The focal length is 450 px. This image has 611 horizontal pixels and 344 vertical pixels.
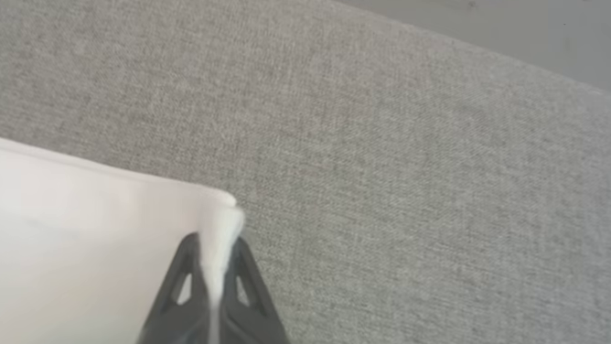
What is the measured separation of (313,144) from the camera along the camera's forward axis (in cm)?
14.8

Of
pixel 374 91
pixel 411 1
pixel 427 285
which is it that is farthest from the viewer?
pixel 411 1

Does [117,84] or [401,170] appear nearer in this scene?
[117,84]

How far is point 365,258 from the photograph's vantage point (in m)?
0.139

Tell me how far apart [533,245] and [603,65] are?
65.1 centimetres

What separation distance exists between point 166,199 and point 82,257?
0.092 feet

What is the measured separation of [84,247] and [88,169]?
2.3cm

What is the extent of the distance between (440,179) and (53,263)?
121 millimetres

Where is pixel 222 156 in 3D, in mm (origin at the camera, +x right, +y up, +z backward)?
(-25, 5, -135)

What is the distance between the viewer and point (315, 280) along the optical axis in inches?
5.16

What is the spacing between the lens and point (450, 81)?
0.180m

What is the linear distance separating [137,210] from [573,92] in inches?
6.62

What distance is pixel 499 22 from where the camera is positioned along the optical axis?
0.673 m

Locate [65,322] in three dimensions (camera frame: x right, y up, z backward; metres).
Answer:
(-0.060, -0.038, -0.102)

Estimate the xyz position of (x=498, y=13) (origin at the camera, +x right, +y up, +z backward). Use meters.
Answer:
(0.246, 0.206, -0.676)

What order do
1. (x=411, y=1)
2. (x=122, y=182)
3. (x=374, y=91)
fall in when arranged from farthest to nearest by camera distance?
(x=411, y=1), (x=374, y=91), (x=122, y=182)

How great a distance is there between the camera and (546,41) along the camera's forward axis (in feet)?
2.253

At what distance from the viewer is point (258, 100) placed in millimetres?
148

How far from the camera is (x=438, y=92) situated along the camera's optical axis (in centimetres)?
17.6

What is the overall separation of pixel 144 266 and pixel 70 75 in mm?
65

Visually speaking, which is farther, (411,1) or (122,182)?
(411,1)

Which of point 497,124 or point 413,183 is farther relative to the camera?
point 497,124

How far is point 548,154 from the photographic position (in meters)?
0.179
